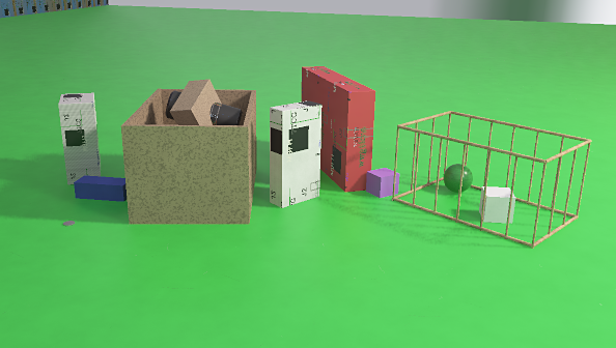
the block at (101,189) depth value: 1118 mm
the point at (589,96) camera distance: 2119 mm
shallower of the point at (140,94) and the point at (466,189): the point at (466,189)
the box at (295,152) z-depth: 1088 mm
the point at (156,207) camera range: 1017 mm
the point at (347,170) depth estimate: 1170 mm
